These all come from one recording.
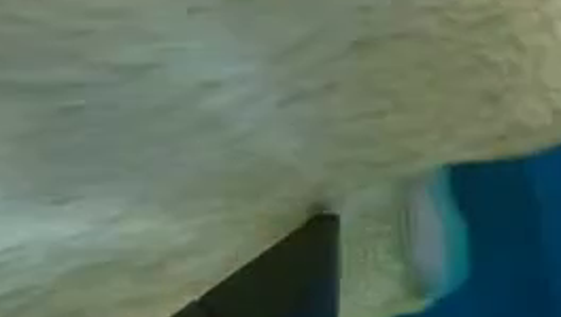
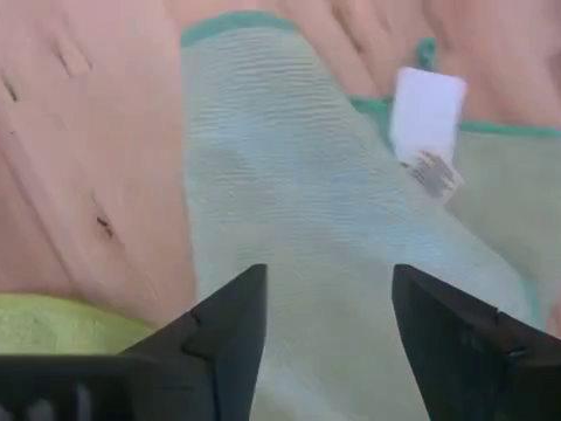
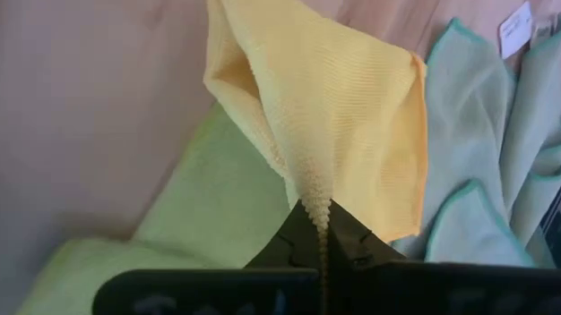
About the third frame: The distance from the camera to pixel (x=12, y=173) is 12.8 centimetres.
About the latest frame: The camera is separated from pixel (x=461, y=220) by 29.1 centimetres.
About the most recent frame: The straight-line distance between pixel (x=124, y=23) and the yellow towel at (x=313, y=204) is 11.9 centimetres.
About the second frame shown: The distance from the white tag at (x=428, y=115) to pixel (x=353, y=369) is 13.3 centimetres.
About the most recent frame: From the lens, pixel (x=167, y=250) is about 16.5 centimetres away.
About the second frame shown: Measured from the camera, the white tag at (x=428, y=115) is 18.8 centimetres away.
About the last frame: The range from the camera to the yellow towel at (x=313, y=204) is 10.0 centimetres.
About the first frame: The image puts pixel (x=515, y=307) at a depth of 14.5 centimetres.
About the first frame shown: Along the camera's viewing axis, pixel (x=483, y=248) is 14.2 centimetres out.
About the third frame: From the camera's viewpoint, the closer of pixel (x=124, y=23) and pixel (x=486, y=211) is pixel (x=124, y=23).
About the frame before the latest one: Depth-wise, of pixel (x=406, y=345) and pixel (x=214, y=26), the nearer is pixel (x=406, y=345).
